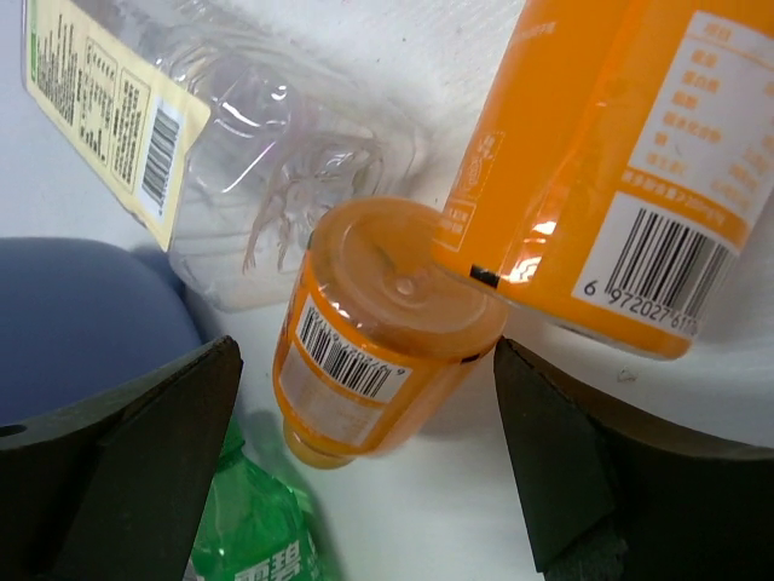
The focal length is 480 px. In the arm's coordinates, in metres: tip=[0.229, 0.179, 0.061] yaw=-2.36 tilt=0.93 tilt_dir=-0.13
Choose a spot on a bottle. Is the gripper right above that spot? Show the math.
Bottle: pixel (382, 333)
Spot straight below the gripper: (367, 350)
Error right in the image ≈ 0.028 m
Error up in the image ≈ 0.016 m
Image right, in the arm's axes = (cos(yaw), sin(yaw)) = (cos(-2.36), sin(-2.36)) = (-0.710, -0.704)
Image up, in the arm's axes = (-sin(yaw), cos(yaw)) = (0.704, -0.710)
Move = error right · image right + error up · image up = 0.028 · (-0.710, -0.704) + 0.016 · (0.704, -0.710) = (-0.009, -0.031) m
Goal = tip + move = (0.229, 0.179) + (-0.009, -0.031) = (0.220, 0.148) m
Distance to move = √((-0.009)² + (-0.031)²) = 0.032 m
Lined up (within 0.02 m)? 0.032 ≥ 0.02, so no
